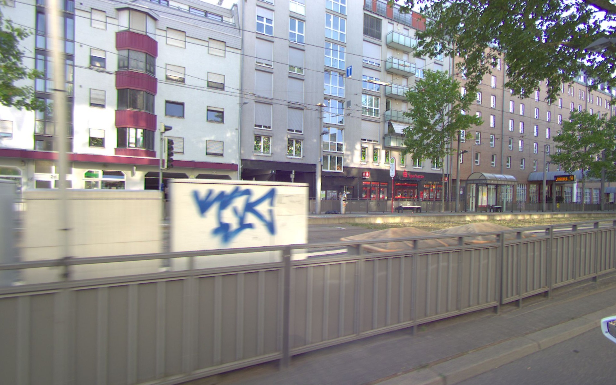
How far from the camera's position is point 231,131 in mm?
27751

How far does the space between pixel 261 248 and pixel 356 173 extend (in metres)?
32.6

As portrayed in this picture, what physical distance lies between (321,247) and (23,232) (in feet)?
26.2

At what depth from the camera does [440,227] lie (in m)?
15.6

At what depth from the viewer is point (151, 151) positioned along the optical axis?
2451 cm

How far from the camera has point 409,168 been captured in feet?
127

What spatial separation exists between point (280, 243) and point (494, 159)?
174 ft

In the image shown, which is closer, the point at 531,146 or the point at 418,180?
the point at 418,180

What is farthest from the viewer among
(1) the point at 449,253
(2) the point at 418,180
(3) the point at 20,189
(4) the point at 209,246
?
(2) the point at 418,180

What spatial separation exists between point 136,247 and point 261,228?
3.02ft

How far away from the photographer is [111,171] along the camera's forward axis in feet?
76.8

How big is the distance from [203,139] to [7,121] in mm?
12236

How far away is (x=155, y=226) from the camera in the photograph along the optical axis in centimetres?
227

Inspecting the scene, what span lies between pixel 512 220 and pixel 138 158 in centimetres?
2605

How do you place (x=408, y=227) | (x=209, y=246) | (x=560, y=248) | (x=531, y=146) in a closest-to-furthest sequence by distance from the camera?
(x=209, y=246) < (x=560, y=248) < (x=408, y=227) < (x=531, y=146)

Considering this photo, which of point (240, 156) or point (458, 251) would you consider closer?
point (458, 251)

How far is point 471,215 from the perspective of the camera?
69.9ft

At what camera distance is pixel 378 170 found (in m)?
36.3

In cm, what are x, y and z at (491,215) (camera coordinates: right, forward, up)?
(1283, 2238, -138)

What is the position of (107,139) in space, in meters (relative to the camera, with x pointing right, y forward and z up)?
(-14.93, 23.23, 3.89)

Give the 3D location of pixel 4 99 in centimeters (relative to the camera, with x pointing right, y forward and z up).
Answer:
(-1112, 1148, 331)

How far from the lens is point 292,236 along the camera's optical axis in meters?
2.74
